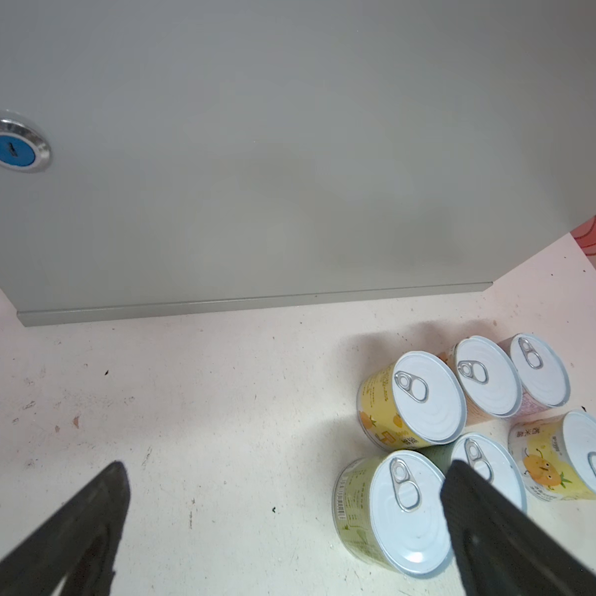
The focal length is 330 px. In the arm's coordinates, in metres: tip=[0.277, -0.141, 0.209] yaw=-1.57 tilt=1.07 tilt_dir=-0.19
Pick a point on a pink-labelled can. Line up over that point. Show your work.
Pink-labelled can: pixel (539, 365)
Going straight down, the gripper lands at: (197, 509)
Error right in the image: about 0.332 m
Error up in the image: about 0.119 m
Image right, in the arm's axes = (cos(yaw), sin(yaw)) = (cos(-1.57), sin(-1.57)) = (0.001, -1.000)
Image up, in the arm's axes = (-sin(yaw), cos(yaw)) = (1.000, 0.001)
Move = error right * image right + error up * image up = 0.332 * (0.001, -1.000) + 0.119 * (1.000, 0.001) = (0.119, -0.332) m
Target = tip + move = (0.277, -0.141) + (0.119, -0.332) = (0.396, -0.473) m
Length of the move = sqrt(0.119^2 + (-0.332)^2) = 0.353 m
Already lined up (within 0.02 m)? 0.353 >= 0.02, so no
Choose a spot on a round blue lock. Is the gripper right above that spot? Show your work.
Round blue lock: pixel (13, 152)
Going straight down, the gripper lands at: (197, 509)
Error right in the image: about -0.116 m
Error up in the image: about 0.120 m
Image right, in the arm's axes = (cos(yaw), sin(yaw)) = (cos(-1.57), sin(-1.57)) = (0.001, -1.000)
Image up, in the arm's axes = (-sin(yaw), cos(yaw)) = (1.000, 0.001)
Move = error right * image right + error up * image up = -0.116 * (0.001, -1.000) + 0.120 * (1.000, 0.001) = (0.120, 0.116) m
Target = tip + move = (0.277, -0.141) + (0.120, 0.116) = (0.397, -0.025) m
Length of the move = sqrt(0.120^2 + 0.116^2) = 0.167 m
Lined up (within 0.02 m)? 0.167 >= 0.02, so no
